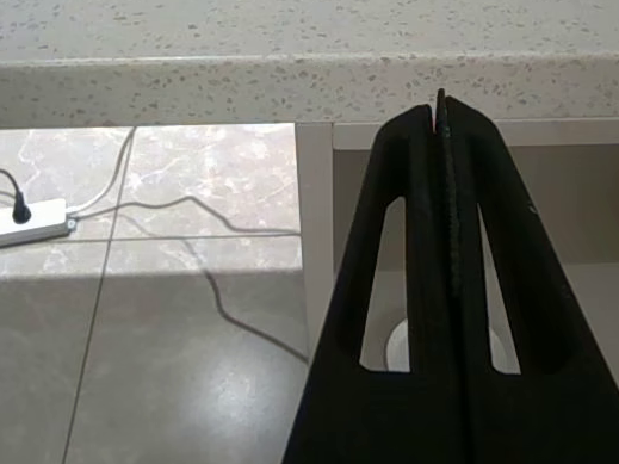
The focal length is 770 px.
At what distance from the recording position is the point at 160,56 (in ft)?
1.109

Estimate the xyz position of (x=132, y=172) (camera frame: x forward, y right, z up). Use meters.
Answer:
(1.487, -0.329, 0.113)

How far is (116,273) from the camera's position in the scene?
1352 millimetres

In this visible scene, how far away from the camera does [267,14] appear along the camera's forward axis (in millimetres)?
358

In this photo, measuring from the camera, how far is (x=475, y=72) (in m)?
0.340

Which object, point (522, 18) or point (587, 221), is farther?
point (587, 221)

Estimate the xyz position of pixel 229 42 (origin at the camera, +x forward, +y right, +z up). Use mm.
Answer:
(345, -35, 84)

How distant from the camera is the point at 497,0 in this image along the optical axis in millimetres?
364

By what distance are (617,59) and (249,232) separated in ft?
3.552

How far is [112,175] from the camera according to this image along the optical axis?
147.9 centimetres

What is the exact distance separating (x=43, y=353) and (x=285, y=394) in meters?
0.387

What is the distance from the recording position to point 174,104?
13.55 inches

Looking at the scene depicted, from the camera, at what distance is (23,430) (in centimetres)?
119.7

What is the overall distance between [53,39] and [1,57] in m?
0.022

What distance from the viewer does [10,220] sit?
141.6cm

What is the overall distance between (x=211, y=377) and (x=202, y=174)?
0.417m

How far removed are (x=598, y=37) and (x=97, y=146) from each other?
51.89 inches

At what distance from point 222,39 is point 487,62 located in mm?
119

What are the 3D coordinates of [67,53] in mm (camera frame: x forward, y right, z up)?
(340, -104, 78)
